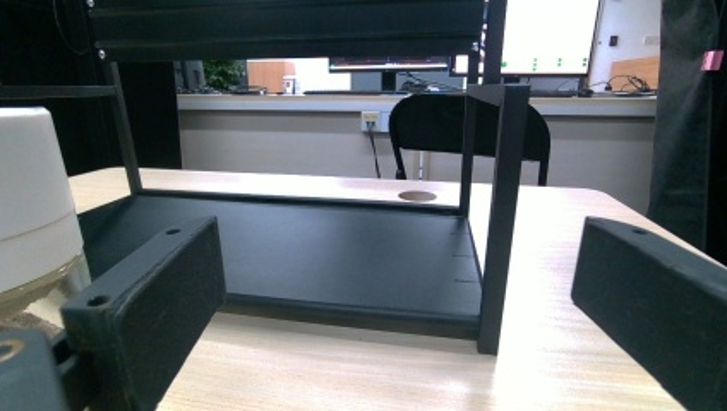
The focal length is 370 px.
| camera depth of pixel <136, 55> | 37.0 centimetres |
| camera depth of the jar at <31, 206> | 11.8 centimetres |
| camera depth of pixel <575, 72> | 162.6 centimetres |
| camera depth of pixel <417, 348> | 20.3 centimetres |
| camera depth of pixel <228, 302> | 23.0 centimetres |
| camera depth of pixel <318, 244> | 30.6 centimetres |
